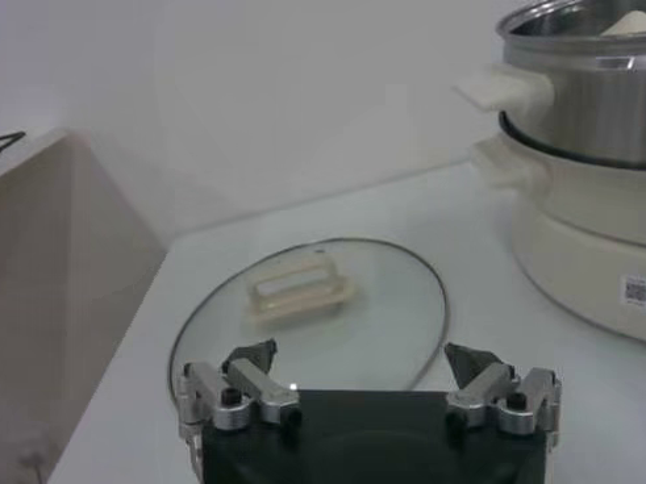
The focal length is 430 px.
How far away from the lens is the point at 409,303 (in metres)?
0.420

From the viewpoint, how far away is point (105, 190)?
2.190ft

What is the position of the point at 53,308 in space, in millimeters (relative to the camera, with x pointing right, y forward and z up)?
(-469, 773, -116)

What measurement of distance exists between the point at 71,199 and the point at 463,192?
57.9 cm

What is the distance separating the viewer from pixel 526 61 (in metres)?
0.281

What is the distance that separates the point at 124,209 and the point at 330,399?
2.024 feet

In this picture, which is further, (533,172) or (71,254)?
(71,254)

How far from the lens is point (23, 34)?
22.16 inches

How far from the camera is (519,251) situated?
0.408 m

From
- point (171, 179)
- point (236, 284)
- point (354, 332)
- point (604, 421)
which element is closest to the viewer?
point (604, 421)

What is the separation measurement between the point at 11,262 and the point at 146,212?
0.251 metres

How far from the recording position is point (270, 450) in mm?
131

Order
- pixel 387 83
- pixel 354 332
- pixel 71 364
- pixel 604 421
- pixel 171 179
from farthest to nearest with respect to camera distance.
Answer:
pixel 71 364 > pixel 171 179 > pixel 387 83 > pixel 354 332 > pixel 604 421

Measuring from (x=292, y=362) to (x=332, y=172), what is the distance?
338 mm

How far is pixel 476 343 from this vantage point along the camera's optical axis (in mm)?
357

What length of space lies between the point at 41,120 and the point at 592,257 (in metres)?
0.688

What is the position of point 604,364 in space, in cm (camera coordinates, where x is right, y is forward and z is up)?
(20.8, 30.7, -9.1)

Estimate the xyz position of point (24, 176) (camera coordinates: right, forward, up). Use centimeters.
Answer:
(-43.7, 65.4, 9.5)

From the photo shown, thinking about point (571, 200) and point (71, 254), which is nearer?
point (571, 200)

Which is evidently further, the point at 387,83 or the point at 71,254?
the point at 71,254

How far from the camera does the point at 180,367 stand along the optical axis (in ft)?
1.397

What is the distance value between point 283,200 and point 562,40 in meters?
0.479

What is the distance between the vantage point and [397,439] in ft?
0.442
